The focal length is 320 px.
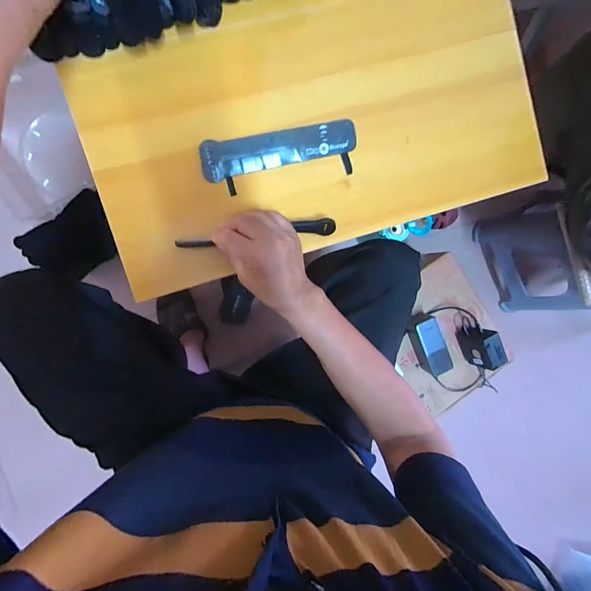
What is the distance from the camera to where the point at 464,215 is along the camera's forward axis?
0.978 metres

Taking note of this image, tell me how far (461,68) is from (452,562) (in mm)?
564

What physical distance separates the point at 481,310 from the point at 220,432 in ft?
2.182

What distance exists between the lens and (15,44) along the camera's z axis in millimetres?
246

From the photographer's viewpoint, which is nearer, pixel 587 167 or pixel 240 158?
pixel 240 158

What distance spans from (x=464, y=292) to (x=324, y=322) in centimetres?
52.0

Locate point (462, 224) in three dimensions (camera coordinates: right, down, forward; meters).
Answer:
(0.523, -0.222, 0.991)

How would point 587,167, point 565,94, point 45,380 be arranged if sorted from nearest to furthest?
point 45,380, point 587,167, point 565,94

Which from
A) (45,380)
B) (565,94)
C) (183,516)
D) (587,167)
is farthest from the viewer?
(565,94)

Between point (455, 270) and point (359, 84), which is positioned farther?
point (455, 270)

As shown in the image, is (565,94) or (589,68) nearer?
(589,68)

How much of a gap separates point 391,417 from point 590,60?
2.495 ft

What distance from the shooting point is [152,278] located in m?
0.401

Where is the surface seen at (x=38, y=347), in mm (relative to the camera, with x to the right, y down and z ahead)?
(-342, 69, 423)

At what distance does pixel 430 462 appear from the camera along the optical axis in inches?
13.04

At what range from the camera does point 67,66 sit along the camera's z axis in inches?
14.28

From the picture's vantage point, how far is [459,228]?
1.003 metres

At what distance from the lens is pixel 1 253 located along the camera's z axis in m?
0.624

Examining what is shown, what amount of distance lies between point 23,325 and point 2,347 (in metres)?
0.034

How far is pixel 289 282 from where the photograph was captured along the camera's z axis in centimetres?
36.9

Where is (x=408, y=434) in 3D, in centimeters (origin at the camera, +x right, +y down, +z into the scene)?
(13.1, 16.1, 37.4)

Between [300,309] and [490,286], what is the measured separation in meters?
0.903

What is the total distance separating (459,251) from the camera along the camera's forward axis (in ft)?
3.404
